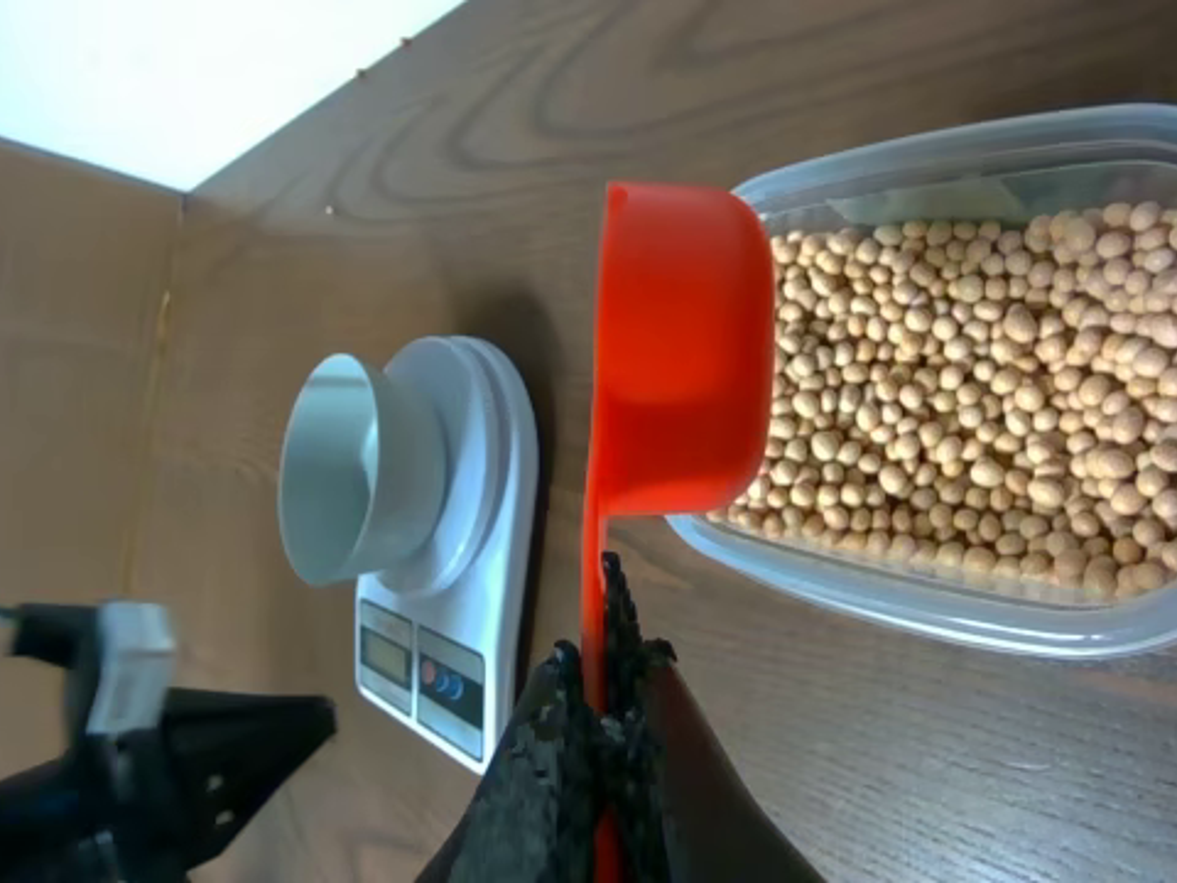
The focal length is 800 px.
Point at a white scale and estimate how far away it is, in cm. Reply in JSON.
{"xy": [437, 609], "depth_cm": 42.7}
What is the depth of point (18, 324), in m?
0.96
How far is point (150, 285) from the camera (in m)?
1.05
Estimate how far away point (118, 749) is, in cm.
33.4
